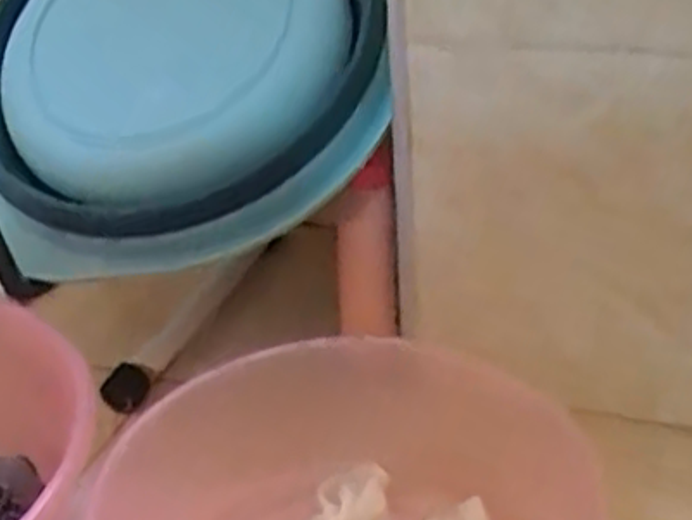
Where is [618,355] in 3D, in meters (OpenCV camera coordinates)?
(0.197, 0.069, 0.731)

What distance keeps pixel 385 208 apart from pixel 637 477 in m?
0.259

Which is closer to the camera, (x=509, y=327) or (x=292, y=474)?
(x=292, y=474)

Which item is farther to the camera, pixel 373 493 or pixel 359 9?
pixel 359 9

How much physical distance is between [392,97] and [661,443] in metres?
0.310

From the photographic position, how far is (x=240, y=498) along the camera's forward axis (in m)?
0.701

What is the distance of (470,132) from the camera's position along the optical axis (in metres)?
0.699

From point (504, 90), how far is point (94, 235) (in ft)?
0.993

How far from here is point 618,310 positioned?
2.349 feet

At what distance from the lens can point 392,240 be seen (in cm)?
75.3

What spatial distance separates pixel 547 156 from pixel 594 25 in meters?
0.093

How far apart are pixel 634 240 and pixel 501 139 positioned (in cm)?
11.3

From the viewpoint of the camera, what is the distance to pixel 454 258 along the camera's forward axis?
0.740 meters

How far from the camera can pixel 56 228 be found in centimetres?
72.7

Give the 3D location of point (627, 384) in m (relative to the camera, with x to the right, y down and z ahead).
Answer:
(0.205, 0.091, 0.736)

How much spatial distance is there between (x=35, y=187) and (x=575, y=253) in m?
0.390

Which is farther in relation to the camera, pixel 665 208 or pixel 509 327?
pixel 509 327

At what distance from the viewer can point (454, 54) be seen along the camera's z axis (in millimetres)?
677

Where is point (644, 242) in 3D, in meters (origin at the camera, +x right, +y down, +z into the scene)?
(0.200, -0.011, 0.679)

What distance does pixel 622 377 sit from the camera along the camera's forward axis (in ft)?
2.415

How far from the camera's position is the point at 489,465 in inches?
25.83
